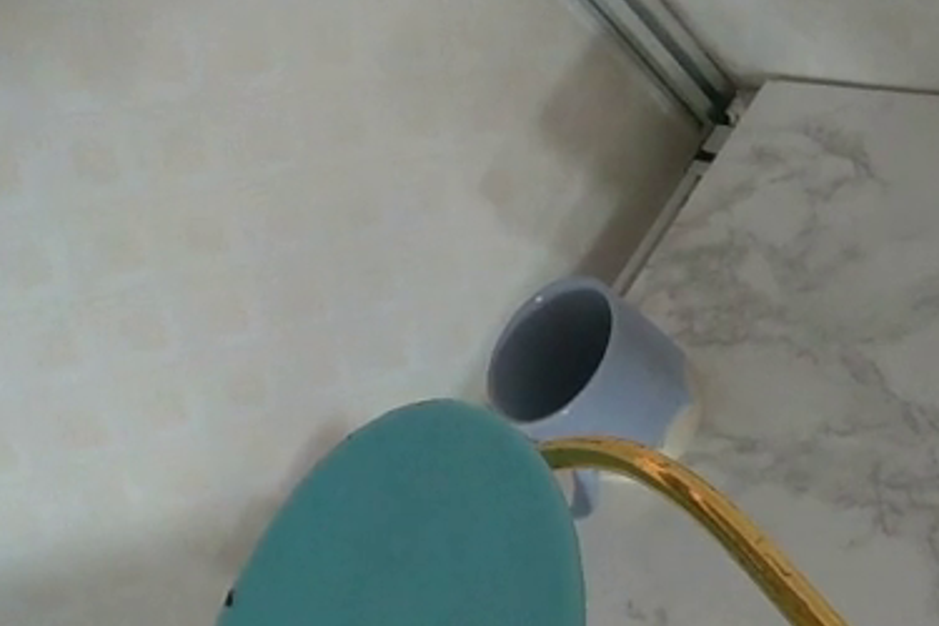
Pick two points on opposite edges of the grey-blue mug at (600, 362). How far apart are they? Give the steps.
True size: about 10.6 cm
Opposite edges: (494, 350), (688, 372)
Size in the image = sqrt((688 - 494)^2 + (372 - 350)^2) = 195 px
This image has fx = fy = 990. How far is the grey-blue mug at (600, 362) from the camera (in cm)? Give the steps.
Depth = focal length * true size / size in the image = 990 * 10.6 / 195 = 53.8 cm
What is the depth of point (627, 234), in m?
0.739
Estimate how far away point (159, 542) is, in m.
0.619
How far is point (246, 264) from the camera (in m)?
0.594
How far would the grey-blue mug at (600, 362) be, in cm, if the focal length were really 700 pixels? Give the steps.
Depth = focal length * true size / size in the image = 700 * 10.6 / 195 = 38.1 cm
